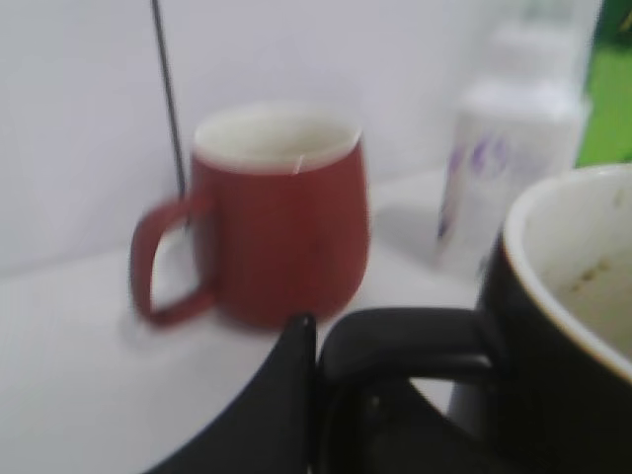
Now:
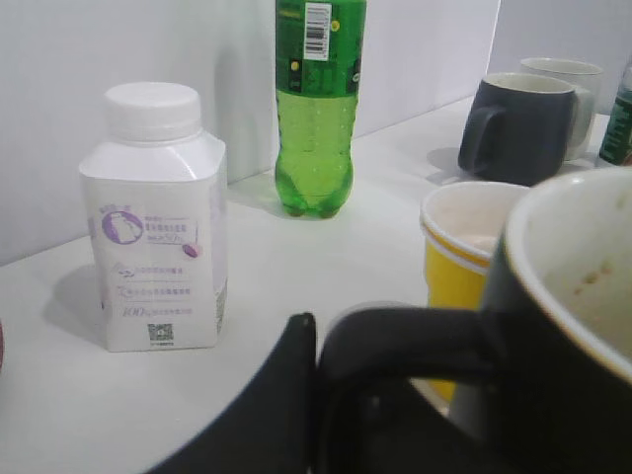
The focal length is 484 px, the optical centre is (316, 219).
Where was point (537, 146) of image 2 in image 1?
out of view
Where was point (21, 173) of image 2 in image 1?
[350, 119]
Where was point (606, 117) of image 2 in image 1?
out of view
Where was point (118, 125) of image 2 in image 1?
[505, 67]
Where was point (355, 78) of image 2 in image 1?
out of view
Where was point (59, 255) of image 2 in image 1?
[368, 194]
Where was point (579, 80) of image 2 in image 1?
out of view
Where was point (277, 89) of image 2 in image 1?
[596, 52]
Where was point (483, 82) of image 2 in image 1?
out of view
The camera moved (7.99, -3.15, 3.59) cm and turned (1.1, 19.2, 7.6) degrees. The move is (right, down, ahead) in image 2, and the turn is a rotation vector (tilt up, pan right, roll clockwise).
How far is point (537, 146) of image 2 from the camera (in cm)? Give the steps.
Same point in image 1: out of view, so can't triangulate
Estimated depth ≈ 41.9 cm
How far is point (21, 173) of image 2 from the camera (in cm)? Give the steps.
Same point in image 1: (350, 119)
Lens distortion: small
Without the rotation = (350, 119) rotated by (-1.1, -19.2, -7.6) degrees = (172, 132)
Disparity in x = 172 − 21 = 151 px
Pixels from centre = 172 − 316 = -144 px
Depth = (focal length × move right − pixels from centre × move ahead) ÷ disparity = (484 × 7.99 − (-144) × 3.59) ÷ 151 = (3867.16 − (-516.96)) ÷ 151 = 4384.12 ÷ 151 = 29.0 cm
